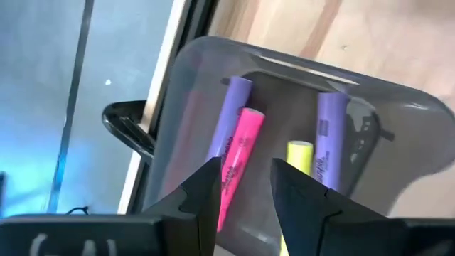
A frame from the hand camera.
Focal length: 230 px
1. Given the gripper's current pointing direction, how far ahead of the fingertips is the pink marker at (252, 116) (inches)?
2.9 in in the pointing direction.
